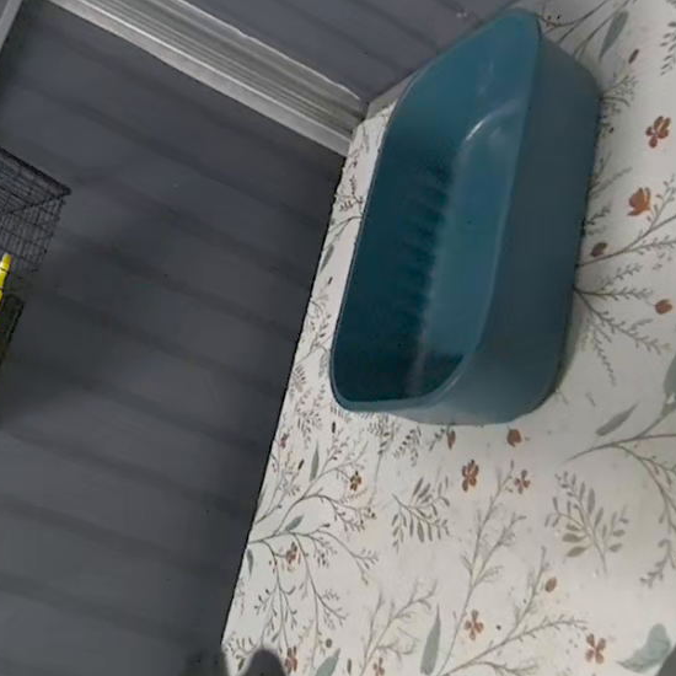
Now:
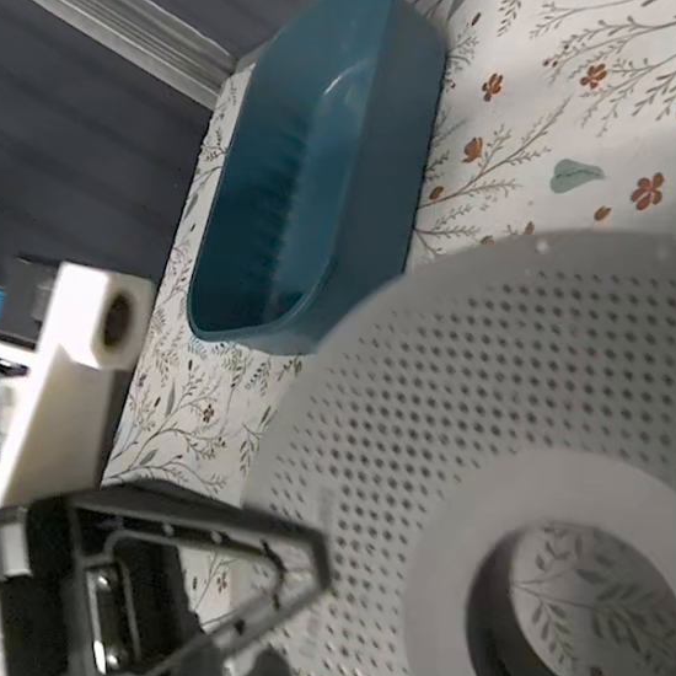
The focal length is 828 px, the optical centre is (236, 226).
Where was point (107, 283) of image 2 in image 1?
moved
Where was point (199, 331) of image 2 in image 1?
[343, 398]
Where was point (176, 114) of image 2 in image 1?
[308, 163]
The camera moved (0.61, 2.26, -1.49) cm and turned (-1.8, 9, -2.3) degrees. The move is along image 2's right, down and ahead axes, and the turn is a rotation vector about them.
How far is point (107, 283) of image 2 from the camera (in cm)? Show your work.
Match in image 1: it moved, so can't triangulate
Depth ≈ 28.1 cm
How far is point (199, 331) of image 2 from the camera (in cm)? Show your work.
Match in image 1: (343, 398)
Lens distortion: small, but non-square pixels can throw off triangulation
Depth ≈ 54.6 cm
